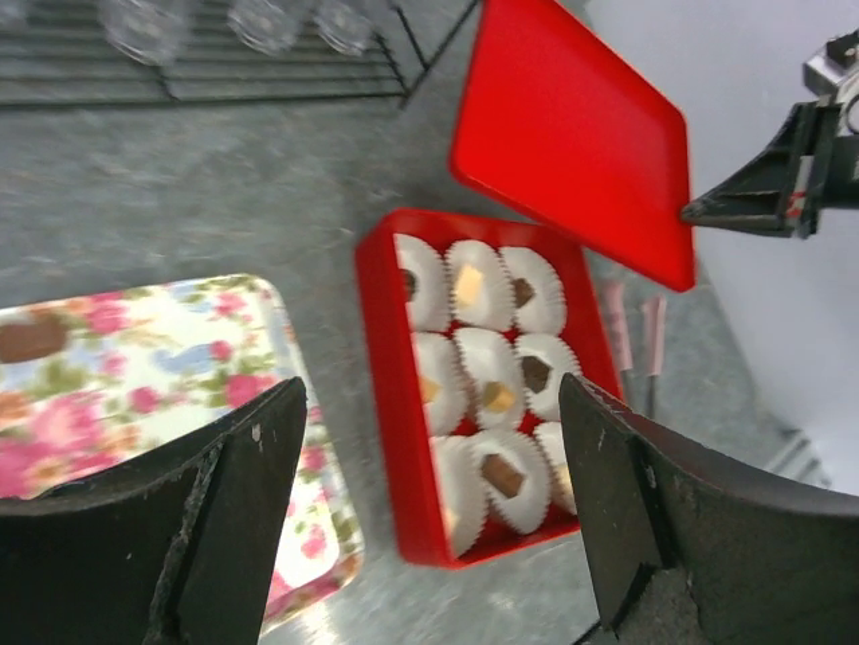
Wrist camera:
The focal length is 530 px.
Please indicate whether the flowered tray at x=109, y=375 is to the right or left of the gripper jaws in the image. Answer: left
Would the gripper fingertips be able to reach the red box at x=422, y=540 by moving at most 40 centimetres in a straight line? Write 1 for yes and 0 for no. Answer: 1
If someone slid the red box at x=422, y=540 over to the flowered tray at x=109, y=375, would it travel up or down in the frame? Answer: up
